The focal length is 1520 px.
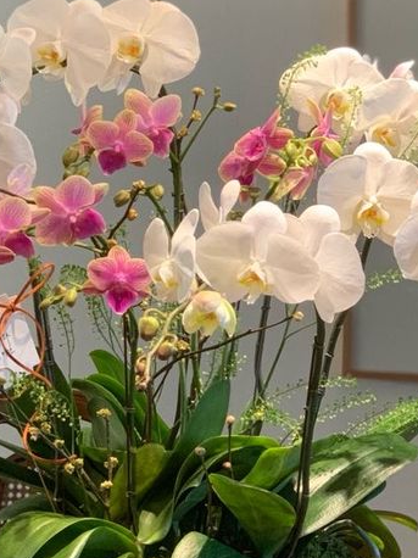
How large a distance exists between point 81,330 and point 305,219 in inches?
95.3

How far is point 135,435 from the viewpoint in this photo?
4.53 ft

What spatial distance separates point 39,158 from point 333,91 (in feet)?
7.62

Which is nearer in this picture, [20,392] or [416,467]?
[20,392]

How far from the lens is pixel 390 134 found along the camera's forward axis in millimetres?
1282

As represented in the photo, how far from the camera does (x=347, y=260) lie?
1.16 metres

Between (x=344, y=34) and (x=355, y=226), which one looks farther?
(x=344, y=34)

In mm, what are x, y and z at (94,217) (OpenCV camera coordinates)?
(-90, -48, 1192)

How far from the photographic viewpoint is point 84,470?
1328mm

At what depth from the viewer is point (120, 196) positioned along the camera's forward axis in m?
1.16

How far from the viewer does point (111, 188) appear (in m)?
3.48

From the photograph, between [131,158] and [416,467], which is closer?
[131,158]

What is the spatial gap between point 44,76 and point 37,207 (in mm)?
166

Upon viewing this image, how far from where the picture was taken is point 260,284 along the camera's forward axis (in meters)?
1.14

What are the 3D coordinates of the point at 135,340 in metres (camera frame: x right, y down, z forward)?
(-0.06, 0.05, 1.26)

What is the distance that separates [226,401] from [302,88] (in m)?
0.28

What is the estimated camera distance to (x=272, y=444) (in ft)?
4.38

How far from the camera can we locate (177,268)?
1.16 meters

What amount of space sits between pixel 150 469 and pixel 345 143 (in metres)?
0.33

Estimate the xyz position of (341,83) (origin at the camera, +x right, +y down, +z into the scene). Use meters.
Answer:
(0.11, -0.17, 1.30)

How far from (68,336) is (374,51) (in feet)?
7.11
